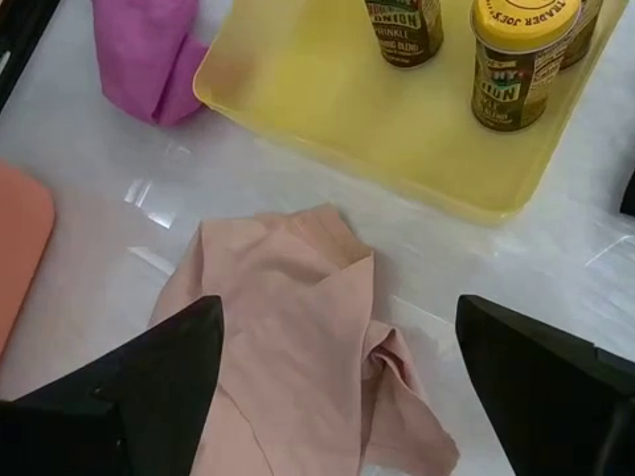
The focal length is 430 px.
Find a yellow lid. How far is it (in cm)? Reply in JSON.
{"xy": [517, 25], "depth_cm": 20.7}
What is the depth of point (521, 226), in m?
0.291
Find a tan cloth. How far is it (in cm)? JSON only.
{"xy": [320, 410], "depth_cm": 29.2}
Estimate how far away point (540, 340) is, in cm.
7.8
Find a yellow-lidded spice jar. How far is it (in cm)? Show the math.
Pixel: (400, 28)
Opposite edges: (376, 33), (442, 33)
Size in the image = 442 − 376 = 66 px
Real size ≈ 4.9 cm
Depth = focal length × real size ÷ size in the image = 430 × 4.9 ÷ 66 = 31.9 cm
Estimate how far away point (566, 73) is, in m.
0.294
